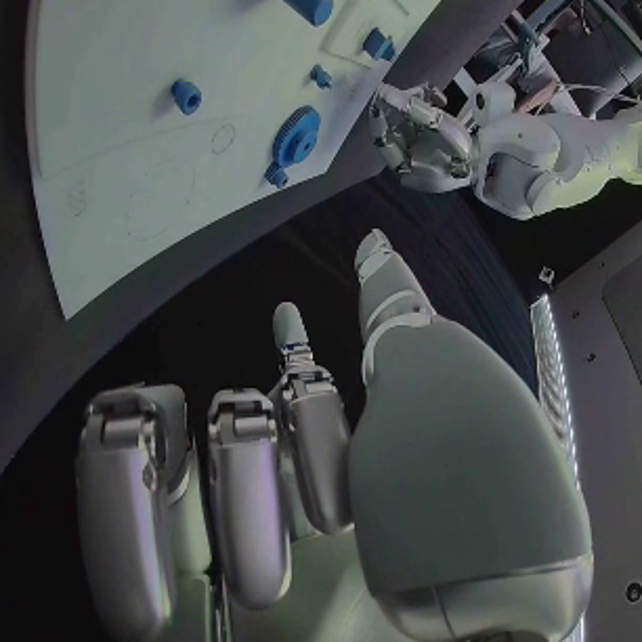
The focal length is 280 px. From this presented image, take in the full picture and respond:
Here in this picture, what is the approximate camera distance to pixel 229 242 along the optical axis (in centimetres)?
37.3

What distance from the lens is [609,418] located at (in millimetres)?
930

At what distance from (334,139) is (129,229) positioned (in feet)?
0.969

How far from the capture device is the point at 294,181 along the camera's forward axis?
1.270 feet

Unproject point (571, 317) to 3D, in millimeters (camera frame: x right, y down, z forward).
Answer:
(1949, -80, 1655)

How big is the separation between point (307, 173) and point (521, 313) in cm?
247.3

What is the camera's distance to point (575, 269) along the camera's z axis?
6.358 ft

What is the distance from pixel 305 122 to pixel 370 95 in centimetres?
14.6

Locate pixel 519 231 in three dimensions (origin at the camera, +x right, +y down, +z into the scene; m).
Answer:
(1.808, -0.725, 2.177)

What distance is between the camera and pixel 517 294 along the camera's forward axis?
7.335 feet

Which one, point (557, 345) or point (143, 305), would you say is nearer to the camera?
point (143, 305)

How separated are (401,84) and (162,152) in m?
0.402

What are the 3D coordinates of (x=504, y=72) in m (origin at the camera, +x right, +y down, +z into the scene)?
(0.898, -1.091, 1.082)

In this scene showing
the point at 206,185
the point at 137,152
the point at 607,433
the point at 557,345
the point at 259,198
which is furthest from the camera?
the point at 557,345

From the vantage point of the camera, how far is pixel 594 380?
1.153 meters

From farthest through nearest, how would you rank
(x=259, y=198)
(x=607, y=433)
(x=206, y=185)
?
(x=607, y=433)
(x=259, y=198)
(x=206, y=185)

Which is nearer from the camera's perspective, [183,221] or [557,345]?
[183,221]

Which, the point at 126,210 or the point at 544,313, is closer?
the point at 126,210

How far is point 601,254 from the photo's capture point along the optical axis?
1.713 m

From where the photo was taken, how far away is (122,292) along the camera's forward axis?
23.7cm

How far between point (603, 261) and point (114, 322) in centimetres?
300.0

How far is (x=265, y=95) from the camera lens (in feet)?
0.693

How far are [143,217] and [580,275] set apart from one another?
9.695ft
